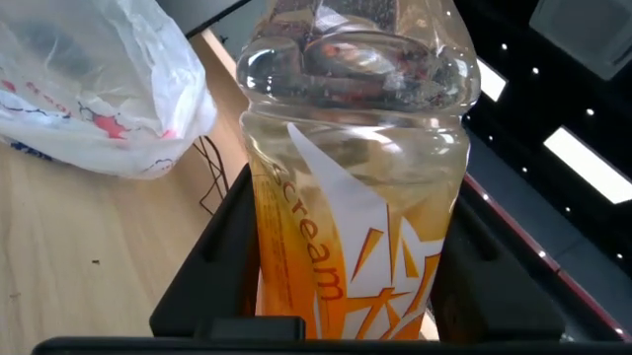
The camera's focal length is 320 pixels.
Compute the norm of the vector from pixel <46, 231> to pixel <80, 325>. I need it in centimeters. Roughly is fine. 8
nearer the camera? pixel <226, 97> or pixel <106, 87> pixel <106, 87>
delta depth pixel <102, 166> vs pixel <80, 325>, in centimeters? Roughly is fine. 9
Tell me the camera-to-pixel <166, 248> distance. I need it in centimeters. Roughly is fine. 36
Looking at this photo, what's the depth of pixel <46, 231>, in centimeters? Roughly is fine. 25
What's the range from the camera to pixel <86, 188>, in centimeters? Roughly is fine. 31
